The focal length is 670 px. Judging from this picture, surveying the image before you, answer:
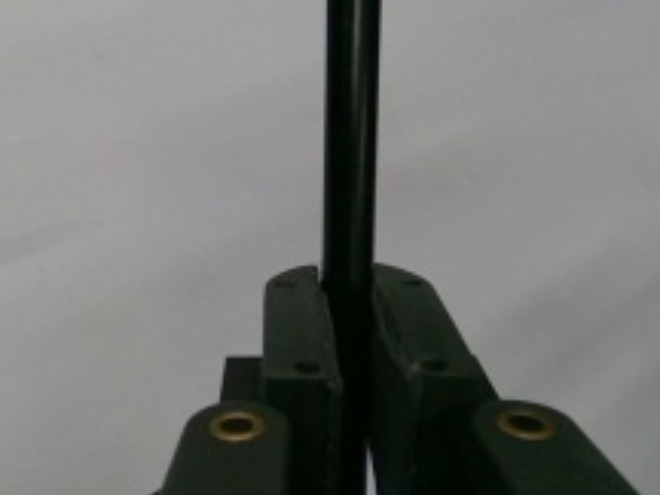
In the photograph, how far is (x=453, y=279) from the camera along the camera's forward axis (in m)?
0.236

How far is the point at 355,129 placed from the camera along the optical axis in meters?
0.081

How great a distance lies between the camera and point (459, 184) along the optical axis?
0.274 meters

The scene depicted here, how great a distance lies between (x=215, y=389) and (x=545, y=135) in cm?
19.4

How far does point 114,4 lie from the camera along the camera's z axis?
1.150ft

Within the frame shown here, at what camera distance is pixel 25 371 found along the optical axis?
0.188m

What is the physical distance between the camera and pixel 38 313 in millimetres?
204

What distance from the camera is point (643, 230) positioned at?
0.875 feet

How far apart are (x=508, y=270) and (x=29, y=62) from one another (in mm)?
233

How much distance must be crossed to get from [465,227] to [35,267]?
0.156 meters

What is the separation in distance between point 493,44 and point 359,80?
305 millimetres

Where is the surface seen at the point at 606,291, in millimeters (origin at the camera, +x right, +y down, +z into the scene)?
(96, 16, 240)

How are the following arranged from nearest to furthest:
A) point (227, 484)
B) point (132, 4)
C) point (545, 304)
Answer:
1. point (227, 484)
2. point (545, 304)
3. point (132, 4)

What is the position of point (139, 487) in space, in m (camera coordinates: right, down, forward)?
(-0.050, 0.063, 0.168)

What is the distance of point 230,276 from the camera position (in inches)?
8.84

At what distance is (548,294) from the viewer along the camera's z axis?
0.775ft

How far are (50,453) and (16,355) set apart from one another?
0.036m

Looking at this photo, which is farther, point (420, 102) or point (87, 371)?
point (420, 102)

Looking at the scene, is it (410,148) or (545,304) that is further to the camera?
(410,148)

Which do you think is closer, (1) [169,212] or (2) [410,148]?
(1) [169,212]

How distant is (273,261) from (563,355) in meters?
0.100

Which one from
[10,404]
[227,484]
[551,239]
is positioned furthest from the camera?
[551,239]

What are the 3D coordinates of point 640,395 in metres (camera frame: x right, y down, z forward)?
(0.095, 0.046, 0.210)
